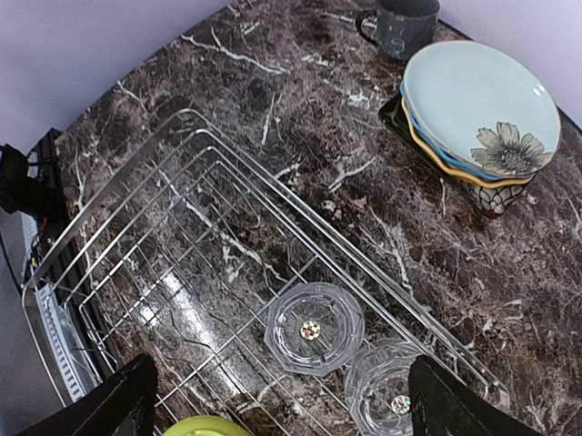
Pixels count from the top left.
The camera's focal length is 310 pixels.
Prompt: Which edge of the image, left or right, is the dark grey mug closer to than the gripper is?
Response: Right.

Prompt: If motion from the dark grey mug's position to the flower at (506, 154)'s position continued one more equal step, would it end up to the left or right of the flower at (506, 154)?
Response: Right.

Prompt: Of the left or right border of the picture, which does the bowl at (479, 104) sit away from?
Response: Left.

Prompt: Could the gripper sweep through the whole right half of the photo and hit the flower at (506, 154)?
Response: Yes.

